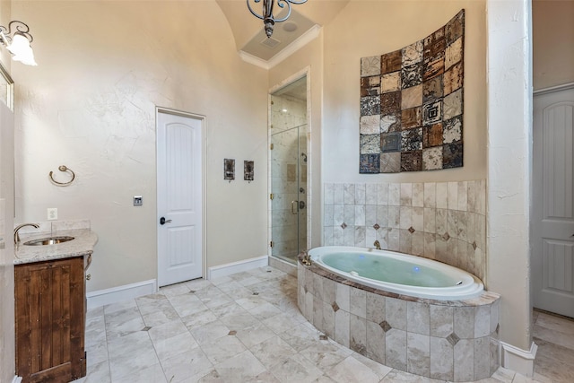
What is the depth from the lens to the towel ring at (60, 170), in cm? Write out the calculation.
Edge pixels: (48, 175), (75, 175)
True size across the line of sight: about 27.7 cm
Size in pixels = 75 - 48 = 27 px
Focal length: about 240 px
Distance = focal length * true size / size in pixels = 240 * 27.7 / 27 = 246.2 cm
